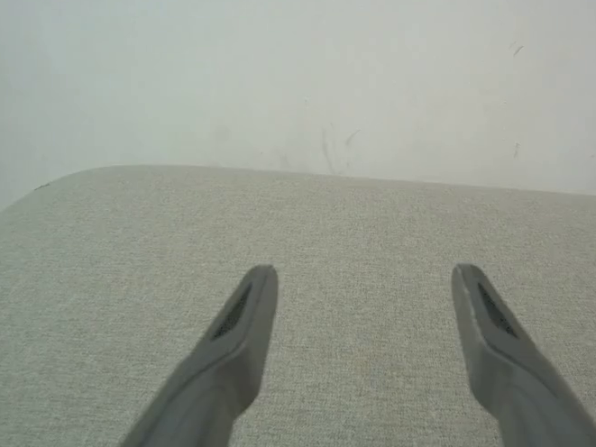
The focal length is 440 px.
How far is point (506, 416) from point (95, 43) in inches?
26.18

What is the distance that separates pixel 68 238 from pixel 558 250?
0.377 m

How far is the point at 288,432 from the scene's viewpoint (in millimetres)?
213

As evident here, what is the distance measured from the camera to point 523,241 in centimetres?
32.7

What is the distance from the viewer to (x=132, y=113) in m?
0.655

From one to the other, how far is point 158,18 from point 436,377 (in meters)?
0.538

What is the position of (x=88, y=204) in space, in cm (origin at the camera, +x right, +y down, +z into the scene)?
(-18.2, -1.7, 43.3)

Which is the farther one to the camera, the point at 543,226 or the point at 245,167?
the point at 245,167

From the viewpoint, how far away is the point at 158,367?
25.2 centimetres

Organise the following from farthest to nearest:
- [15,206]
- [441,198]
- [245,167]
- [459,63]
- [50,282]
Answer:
[245,167] > [459,63] > [15,206] > [441,198] > [50,282]

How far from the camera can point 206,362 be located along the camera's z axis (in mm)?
80

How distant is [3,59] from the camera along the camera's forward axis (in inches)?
25.46

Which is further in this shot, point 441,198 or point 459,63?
point 459,63

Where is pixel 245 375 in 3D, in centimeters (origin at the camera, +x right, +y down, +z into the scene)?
(-0.9, 2.8, 8.5)

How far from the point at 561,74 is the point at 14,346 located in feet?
1.940

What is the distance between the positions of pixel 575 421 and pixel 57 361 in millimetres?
269

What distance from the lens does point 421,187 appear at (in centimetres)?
43.1

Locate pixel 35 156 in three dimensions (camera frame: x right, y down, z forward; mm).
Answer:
(-378, -99, 723)

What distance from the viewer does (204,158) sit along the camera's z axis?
0.671 meters

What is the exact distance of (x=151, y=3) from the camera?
0.569 metres

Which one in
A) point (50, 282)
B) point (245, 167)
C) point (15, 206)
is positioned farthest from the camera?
point (245, 167)

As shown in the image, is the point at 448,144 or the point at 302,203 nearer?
the point at 302,203

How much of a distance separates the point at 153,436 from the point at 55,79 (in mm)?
689
